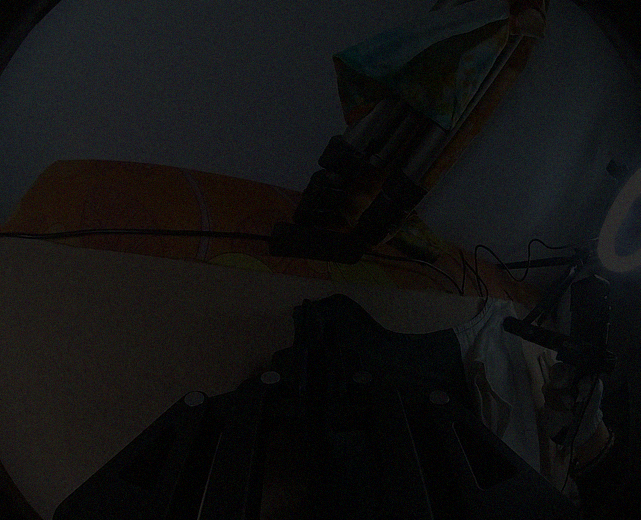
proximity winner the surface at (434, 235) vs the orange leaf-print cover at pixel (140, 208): the orange leaf-print cover at pixel (140, 208)
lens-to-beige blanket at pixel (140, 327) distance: 0.09 metres
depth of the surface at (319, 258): 0.16 metres
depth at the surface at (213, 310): 0.11 metres
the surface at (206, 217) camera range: 0.15 metres
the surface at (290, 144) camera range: 0.17 metres
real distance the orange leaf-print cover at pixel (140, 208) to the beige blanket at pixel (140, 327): 0.08 metres
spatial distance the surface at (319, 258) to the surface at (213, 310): 0.08 metres
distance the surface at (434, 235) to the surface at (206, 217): 0.23 metres
